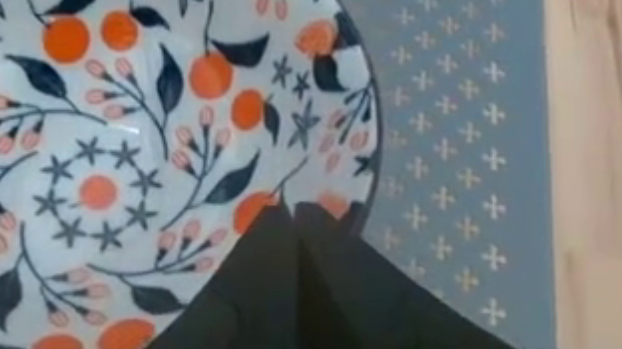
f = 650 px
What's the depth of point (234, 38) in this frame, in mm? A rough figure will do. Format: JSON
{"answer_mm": 158}

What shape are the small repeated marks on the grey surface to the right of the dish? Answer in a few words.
Small crosses

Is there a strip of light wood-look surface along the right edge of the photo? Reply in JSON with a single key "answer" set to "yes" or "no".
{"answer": "yes"}

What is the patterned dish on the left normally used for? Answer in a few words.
Holding or serving food

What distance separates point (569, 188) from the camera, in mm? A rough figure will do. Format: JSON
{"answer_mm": 397}

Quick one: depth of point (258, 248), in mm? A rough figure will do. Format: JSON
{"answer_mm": 86}

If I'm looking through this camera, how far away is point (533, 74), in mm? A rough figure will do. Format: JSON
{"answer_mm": 230}

